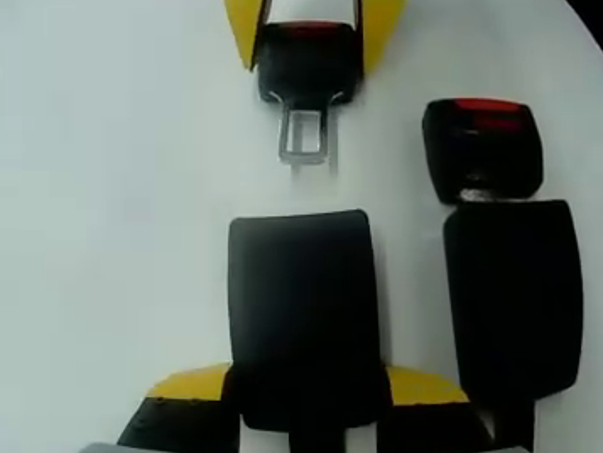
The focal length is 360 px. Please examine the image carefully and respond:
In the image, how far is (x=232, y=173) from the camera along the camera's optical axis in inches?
6.49

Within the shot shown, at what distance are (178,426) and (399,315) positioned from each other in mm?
92

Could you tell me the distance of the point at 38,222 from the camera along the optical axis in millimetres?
165

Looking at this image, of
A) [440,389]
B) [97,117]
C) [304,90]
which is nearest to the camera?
[440,389]

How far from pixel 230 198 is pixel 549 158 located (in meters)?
0.166

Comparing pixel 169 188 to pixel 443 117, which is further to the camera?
pixel 169 188

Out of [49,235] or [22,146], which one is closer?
[49,235]

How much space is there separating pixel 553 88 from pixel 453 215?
13.9cm

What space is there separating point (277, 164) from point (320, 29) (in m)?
0.072

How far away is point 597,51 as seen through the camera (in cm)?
18.7

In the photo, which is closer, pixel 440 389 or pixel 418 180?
pixel 440 389

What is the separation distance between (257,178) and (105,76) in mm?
145

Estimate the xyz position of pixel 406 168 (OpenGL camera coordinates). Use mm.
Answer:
(48, 26, -159)

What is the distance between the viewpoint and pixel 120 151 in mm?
177

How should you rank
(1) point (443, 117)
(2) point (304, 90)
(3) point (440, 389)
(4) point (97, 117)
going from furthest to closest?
1. (4) point (97, 117)
2. (2) point (304, 90)
3. (1) point (443, 117)
4. (3) point (440, 389)

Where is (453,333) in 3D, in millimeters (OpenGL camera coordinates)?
(60, -43, -129)

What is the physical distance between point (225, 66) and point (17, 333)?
19.4 centimetres

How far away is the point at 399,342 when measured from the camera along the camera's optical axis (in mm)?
131

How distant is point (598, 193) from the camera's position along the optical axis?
0.146 m

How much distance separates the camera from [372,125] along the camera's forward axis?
169mm

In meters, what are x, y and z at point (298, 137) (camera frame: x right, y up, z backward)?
(-0.002, 0.042, -0.169)

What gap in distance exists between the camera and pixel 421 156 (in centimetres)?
16.0

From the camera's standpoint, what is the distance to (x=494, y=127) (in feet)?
0.418
